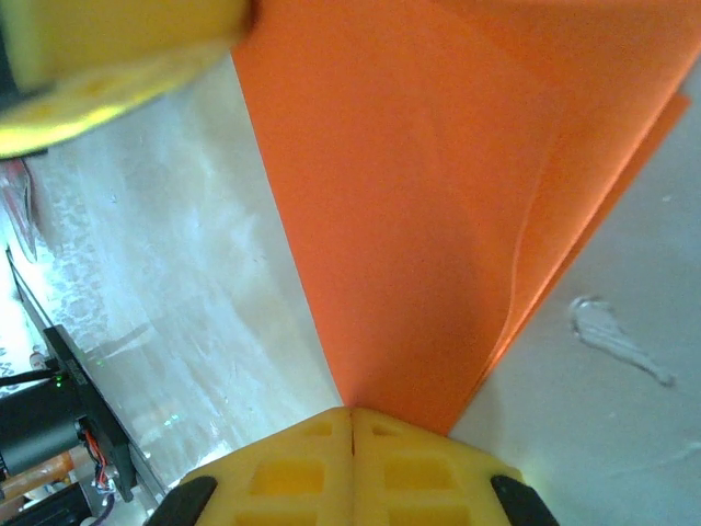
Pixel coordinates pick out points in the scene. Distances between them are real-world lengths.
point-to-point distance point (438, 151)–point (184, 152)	0.083 meters
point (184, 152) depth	0.118 meters
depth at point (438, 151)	0.061 meters
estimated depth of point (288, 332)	0.105 meters
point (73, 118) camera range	0.078 meters
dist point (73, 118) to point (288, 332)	0.062 meters
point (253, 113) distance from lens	0.090 meters
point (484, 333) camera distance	0.064 meters
